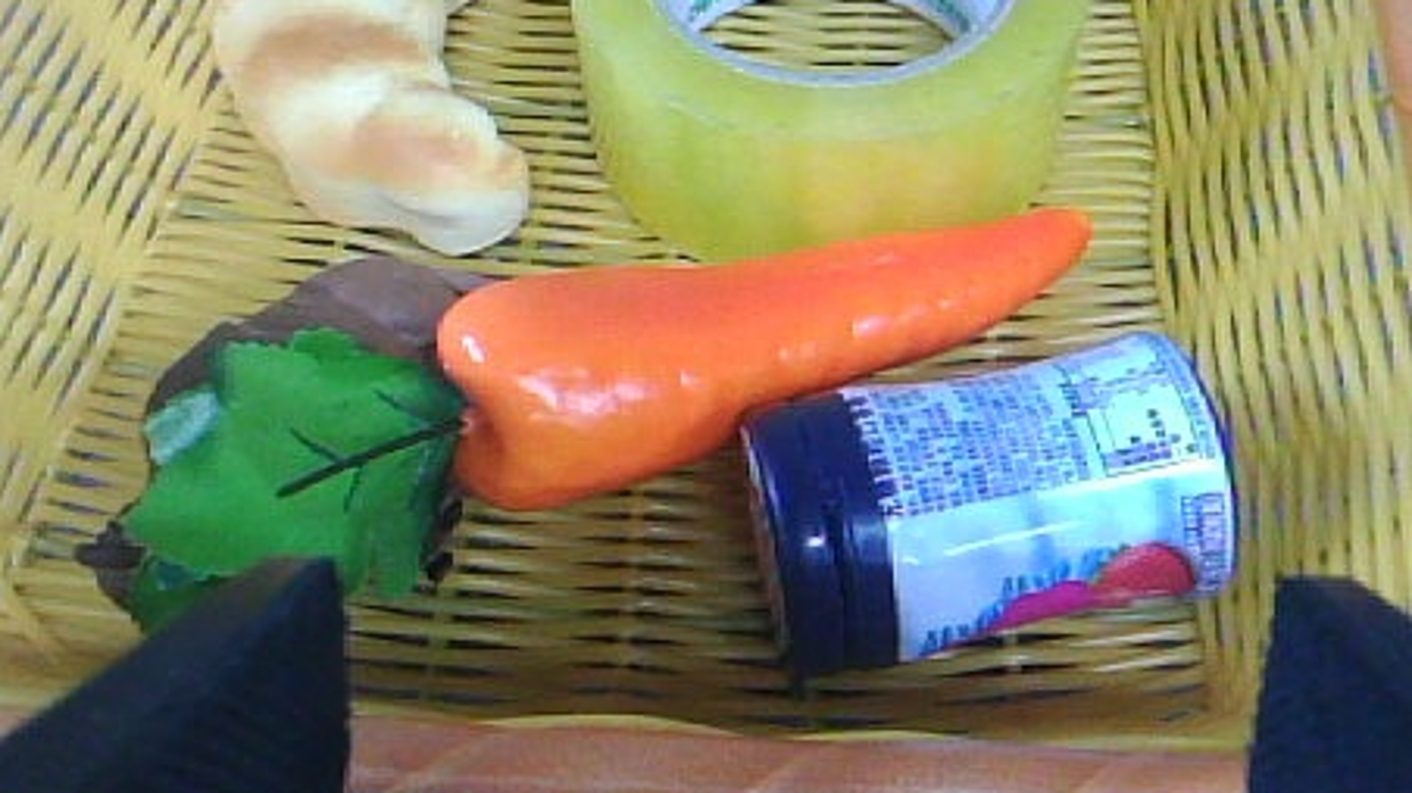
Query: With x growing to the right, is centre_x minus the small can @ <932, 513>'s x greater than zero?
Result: No
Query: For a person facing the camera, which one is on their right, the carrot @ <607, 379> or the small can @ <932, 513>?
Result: The carrot
